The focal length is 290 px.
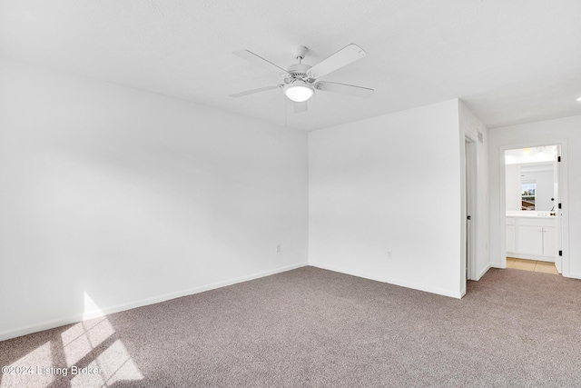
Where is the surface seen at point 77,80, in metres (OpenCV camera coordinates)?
(-2.14, -1.14, 2.87)

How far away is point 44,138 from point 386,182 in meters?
4.07

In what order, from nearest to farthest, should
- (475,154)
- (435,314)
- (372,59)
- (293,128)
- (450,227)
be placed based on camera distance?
(372,59), (435,314), (450,227), (475,154), (293,128)

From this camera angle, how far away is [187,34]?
213cm

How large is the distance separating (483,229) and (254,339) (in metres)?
4.18

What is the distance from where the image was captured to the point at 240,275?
4.18 m

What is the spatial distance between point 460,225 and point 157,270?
3707 mm

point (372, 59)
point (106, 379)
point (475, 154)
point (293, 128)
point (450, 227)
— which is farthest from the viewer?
point (293, 128)

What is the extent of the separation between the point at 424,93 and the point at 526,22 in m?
1.38

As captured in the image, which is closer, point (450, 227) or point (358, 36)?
point (358, 36)

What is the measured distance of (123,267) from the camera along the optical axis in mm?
3135

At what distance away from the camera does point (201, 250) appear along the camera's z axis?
3.78 meters

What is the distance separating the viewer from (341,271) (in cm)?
471

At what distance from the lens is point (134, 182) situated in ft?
10.5

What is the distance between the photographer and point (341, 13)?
1864 millimetres

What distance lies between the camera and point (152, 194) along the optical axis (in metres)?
3.35

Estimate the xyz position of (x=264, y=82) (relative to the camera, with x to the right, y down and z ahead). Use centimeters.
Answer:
(-27, -118, 302)

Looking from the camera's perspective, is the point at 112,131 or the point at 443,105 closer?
the point at 112,131

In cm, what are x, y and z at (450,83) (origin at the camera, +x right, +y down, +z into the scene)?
(170, -118, 303)

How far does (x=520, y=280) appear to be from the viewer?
4.23 m

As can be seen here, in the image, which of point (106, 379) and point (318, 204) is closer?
point (106, 379)

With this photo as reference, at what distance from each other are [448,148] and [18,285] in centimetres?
474

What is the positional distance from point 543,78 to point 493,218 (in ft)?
9.44
